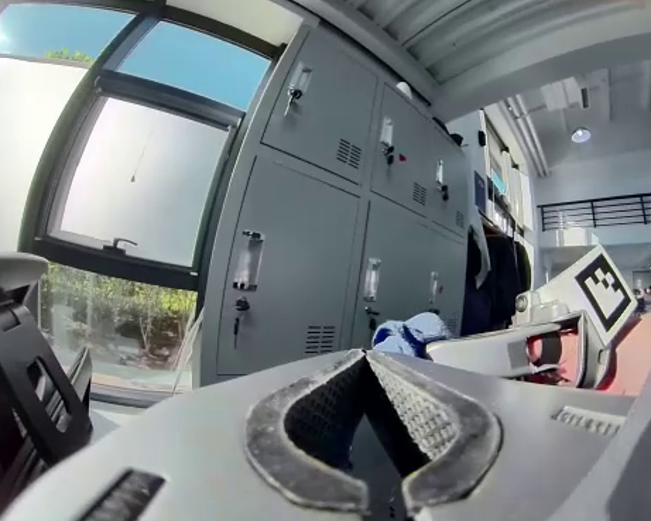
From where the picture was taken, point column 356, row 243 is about 50.6 centimetres away.
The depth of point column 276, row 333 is 41.2 centimetres.
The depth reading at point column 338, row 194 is 48.0 centimetres.
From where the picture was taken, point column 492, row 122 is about 345.9 centimetres away.
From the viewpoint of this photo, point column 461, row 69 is 113.9 centimetres away.
